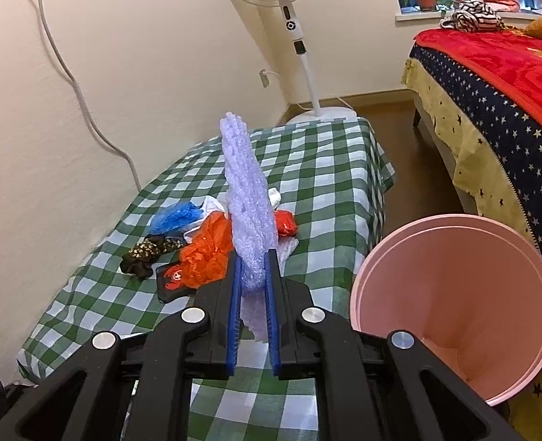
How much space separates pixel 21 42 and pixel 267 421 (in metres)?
0.656

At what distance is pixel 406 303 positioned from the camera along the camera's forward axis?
40.4 centimetres

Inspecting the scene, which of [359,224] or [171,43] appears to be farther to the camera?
[171,43]

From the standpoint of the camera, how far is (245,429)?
0.198 m

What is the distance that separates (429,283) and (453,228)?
0.096 metres

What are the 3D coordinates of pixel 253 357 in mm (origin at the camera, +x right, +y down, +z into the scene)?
(-16, 134, 262)

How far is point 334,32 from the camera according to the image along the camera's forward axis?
4.287 ft

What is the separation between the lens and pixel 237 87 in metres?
1.086

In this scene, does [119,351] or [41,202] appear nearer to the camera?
[119,351]

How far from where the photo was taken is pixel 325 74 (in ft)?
4.862

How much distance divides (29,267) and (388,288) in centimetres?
56.0

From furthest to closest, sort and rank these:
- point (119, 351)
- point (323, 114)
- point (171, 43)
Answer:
1. point (323, 114)
2. point (171, 43)
3. point (119, 351)

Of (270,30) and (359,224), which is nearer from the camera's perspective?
(359,224)

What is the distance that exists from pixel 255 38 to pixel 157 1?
2.533 ft

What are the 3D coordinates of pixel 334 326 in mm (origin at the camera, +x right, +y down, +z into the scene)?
(18, 30, 78)

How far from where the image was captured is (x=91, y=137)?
1.591ft

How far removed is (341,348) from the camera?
6.9 cm

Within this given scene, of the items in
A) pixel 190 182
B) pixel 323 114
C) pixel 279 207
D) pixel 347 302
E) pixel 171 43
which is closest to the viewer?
pixel 347 302

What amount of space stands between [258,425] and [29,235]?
0.450m

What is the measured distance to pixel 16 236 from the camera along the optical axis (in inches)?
13.33

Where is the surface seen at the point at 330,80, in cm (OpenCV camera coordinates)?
(35.3, -78.8, 150.2)

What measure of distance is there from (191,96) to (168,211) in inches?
19.72

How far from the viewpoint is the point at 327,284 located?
0.298m
